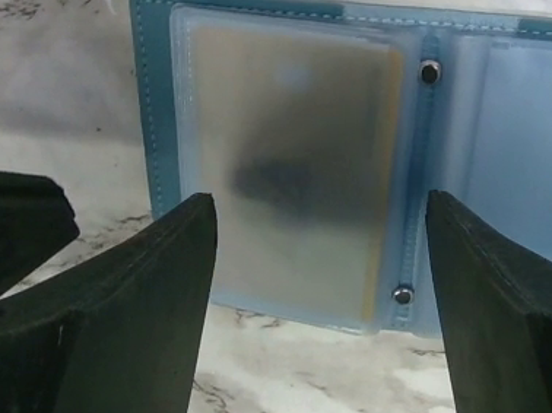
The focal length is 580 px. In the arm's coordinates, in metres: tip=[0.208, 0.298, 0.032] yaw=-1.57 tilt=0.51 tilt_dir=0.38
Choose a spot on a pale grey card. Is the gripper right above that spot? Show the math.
Pale grey card: pixel (295, 165)
Spot straight below the gripper: (326, 192)
Offset right in the picture ≈ -0.008 m
Offset up in the picture ≈ 0.007 m
Picture right, in the arm's axes = (cos(yaw), sin(yaw)) = (cos(-1.57), sin(-1.57)) = (0.001, -1.000)
Picture up, in the arm's axes = (-sin(yaw), cos(yaw)) = (1.000, 0.001)
Move = offset right · picture right + offset up · picture up = -0.008 · (0.001, -1.000) + 0.007 · (1.000, 0.001) = (0.007, 0.008) m
Goal = tip + move = (0.208, 0.298) + (0.007, 0.008) = (0.215, 0.306) m
Distance to move = √(0.007² + 0.008²) = 0.011 m
Lined up (within 0.02 m)? 0.011 < 0.02, so yes
